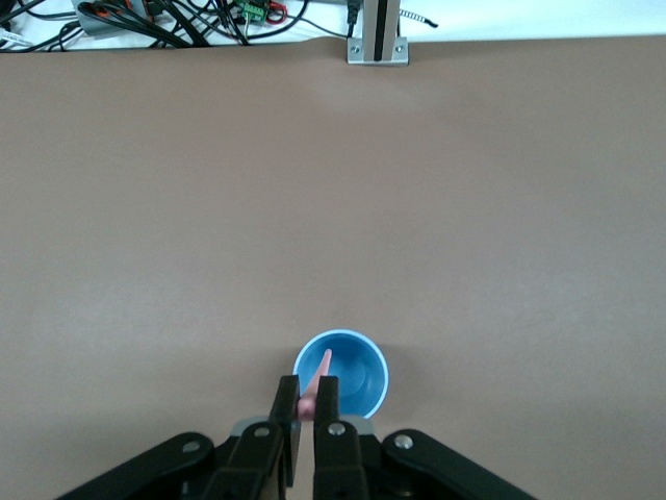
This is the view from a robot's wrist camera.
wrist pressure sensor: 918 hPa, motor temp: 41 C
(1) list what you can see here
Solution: cup, pink stick-like object, gripper, cables, metal post
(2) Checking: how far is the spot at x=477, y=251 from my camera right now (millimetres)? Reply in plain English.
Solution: Approximately 464 mm.
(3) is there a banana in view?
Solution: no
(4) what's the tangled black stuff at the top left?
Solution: cables
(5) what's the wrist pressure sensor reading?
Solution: The wrist pressure sensor reads 918 hPa.
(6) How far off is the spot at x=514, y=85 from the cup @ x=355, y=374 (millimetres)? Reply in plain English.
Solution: About 413 mm, straight-line.
